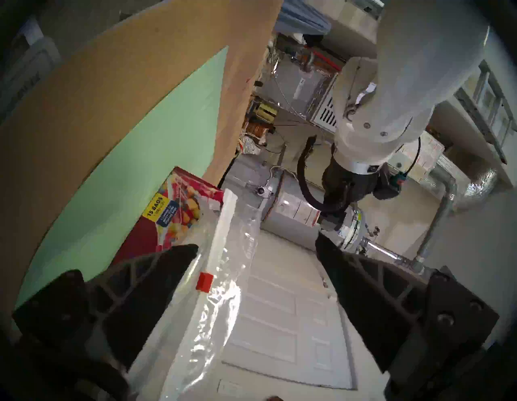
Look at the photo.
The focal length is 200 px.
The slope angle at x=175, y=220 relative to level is 90 degrees.
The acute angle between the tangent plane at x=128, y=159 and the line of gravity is 88 degrees.
